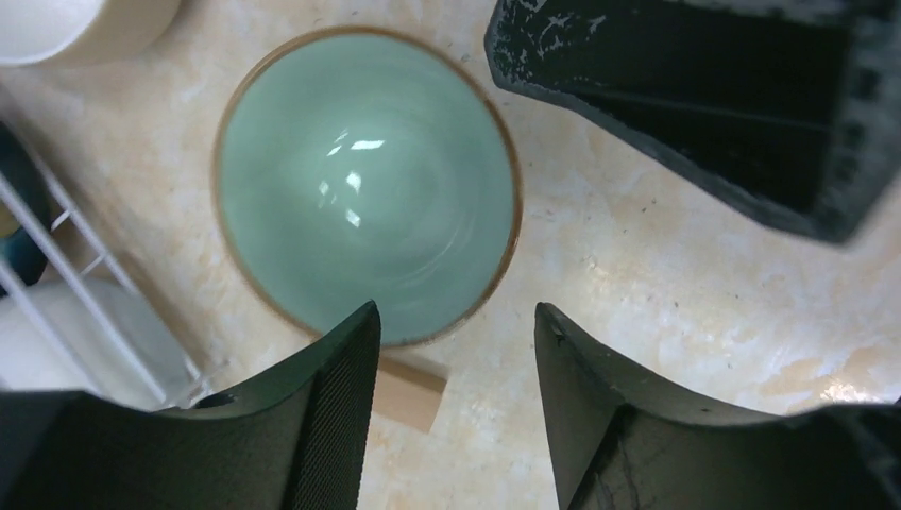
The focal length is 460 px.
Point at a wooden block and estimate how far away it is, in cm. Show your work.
Location: (408, 387)
Edges: (395, 419), (415, 368)
Apparent span = sqrt((415 - 395)^2 + (419 - 368)^2) = 55 px
True span: about 2.8 cm
Distance from the camera = focal length * true span / apparent span = 460 * 2.8 / 55 = 23.4 cm
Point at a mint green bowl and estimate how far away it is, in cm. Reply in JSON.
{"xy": [367, 172], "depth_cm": 21.0}
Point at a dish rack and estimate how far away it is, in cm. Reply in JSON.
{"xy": [170, 397], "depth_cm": 22.0}
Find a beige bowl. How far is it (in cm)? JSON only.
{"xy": [51, 26], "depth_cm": 21.4}
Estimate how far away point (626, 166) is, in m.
0.210
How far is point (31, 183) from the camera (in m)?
0.231
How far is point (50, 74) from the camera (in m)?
0.254
